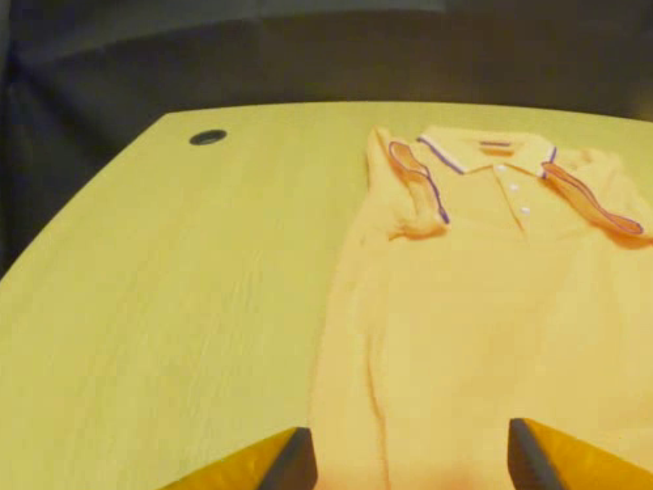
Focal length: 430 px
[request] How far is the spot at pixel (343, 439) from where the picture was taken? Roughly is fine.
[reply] 8 in
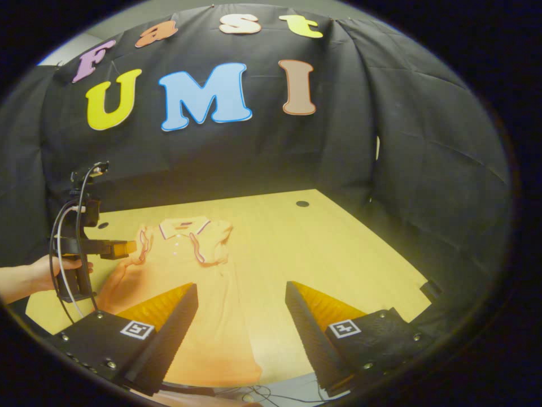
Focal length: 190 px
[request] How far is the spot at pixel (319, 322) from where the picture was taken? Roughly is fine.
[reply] 3 in
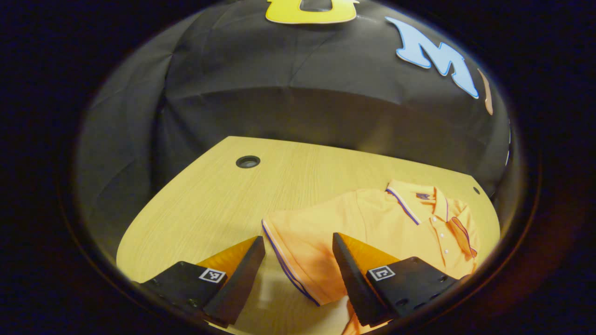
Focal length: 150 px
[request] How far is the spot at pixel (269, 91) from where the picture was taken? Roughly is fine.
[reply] 13 in
